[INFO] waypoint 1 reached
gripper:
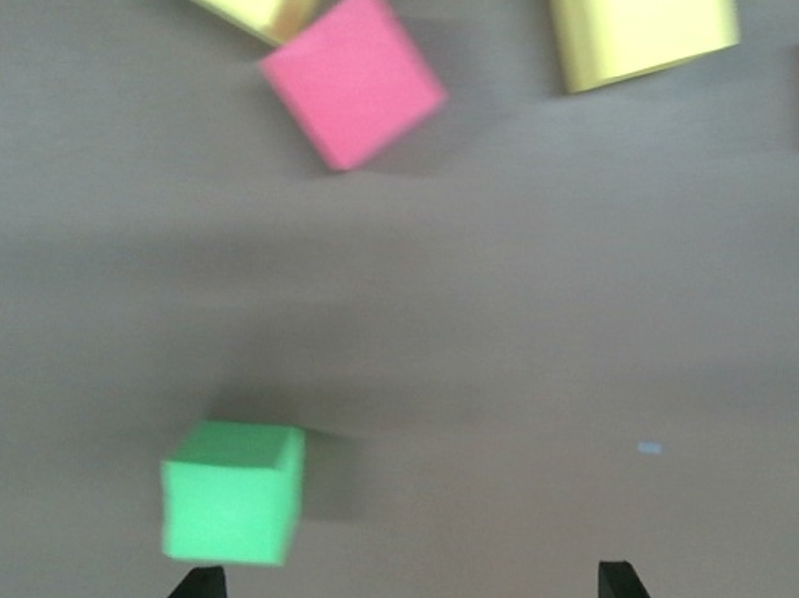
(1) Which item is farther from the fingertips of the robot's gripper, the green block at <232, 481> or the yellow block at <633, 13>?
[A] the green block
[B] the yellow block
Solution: [B]
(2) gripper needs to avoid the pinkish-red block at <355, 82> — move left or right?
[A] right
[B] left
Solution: [A]
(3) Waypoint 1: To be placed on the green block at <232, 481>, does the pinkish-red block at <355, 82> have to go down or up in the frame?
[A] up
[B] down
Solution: [B]
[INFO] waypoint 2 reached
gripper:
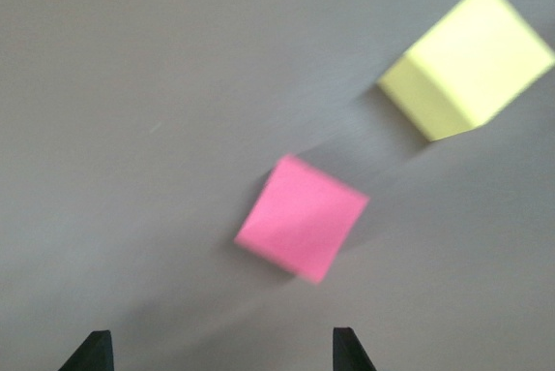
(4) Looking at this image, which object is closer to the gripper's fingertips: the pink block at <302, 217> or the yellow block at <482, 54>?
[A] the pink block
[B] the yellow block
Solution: [A]
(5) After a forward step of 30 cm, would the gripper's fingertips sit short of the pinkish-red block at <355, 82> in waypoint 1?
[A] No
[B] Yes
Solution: [A]
